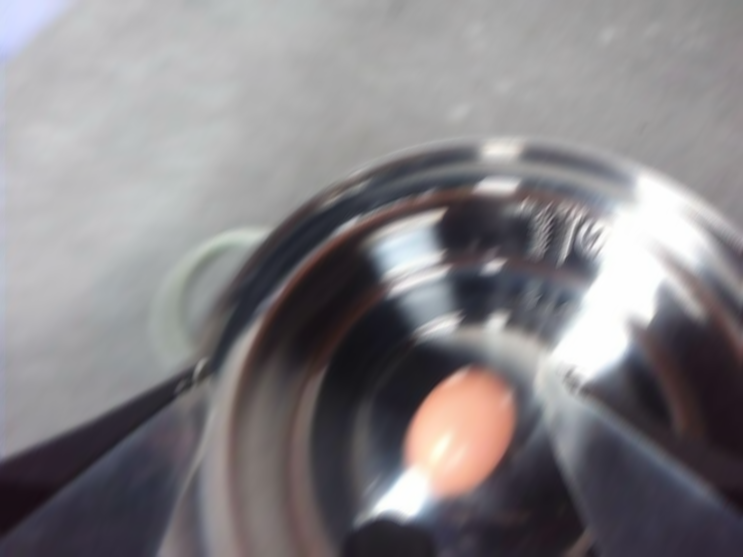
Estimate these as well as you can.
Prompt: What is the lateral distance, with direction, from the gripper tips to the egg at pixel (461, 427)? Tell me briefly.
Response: 3.6 centimetres to the right, roughly.

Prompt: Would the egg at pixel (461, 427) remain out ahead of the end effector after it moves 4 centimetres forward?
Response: yes

